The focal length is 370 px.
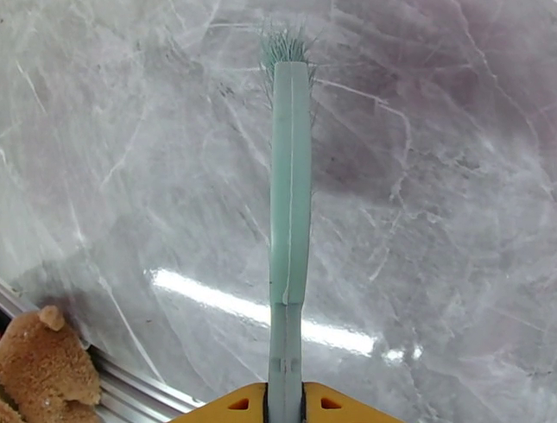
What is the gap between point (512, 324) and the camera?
22.6 centimetres

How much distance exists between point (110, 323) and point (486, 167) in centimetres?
36.3

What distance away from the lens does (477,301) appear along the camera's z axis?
233 millimetres

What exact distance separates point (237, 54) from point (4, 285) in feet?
1.425

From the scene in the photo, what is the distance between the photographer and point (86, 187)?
31.6cm

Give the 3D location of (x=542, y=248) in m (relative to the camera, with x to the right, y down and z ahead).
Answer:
(0.197, 0.027, 0.215)

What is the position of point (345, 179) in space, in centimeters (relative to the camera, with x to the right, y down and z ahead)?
(4.7, -2.2, 25.2)

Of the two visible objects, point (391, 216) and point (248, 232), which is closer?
point (391, 216)

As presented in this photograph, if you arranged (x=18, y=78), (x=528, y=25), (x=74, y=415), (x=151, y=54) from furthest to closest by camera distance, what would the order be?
(x=18, y=78)
(x=74, y=415)
(x=151, y=54)
(x=528, y=25)

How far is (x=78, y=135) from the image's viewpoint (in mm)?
313

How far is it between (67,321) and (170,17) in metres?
0.337

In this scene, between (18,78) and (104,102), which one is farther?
(18,78)

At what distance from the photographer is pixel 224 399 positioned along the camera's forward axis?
0.260 feet

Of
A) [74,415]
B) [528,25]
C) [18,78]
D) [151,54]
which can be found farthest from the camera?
[18,78]

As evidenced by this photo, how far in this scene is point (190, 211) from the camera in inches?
11.27

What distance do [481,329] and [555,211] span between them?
107mm

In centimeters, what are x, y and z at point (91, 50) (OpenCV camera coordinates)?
(-18.7, -16.1, 30.0)

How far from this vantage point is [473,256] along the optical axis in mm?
232

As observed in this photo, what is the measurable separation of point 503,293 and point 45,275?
0.456m

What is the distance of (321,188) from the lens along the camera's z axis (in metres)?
0.257

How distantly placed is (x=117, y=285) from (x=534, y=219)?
1.185ft

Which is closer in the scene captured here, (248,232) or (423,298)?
(423,298)

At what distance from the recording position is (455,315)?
0.784 ft
